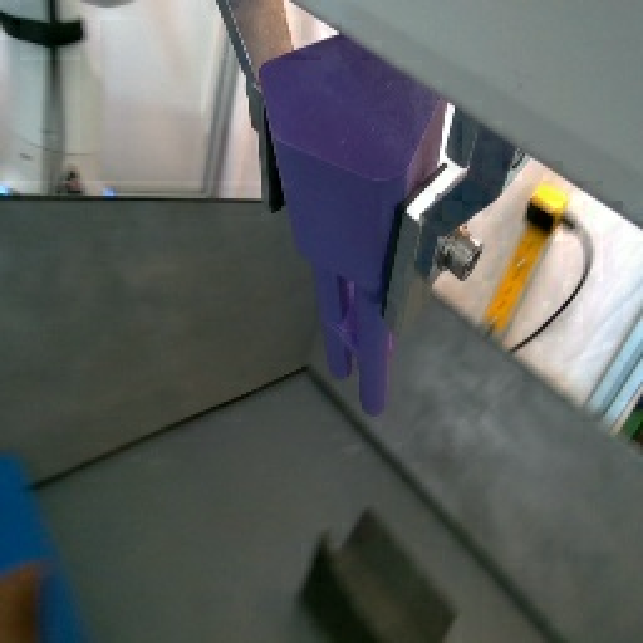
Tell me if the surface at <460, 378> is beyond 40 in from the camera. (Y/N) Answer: N.
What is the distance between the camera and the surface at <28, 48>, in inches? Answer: Roughly 18.3 in.
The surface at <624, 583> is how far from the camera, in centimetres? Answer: Roughly 45.1 cm.
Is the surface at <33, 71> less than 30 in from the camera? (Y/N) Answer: Y.
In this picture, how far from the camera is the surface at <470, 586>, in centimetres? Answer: Roughly 46.4 cm.
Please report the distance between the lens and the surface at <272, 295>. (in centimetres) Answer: Roughly 60.7 cm.
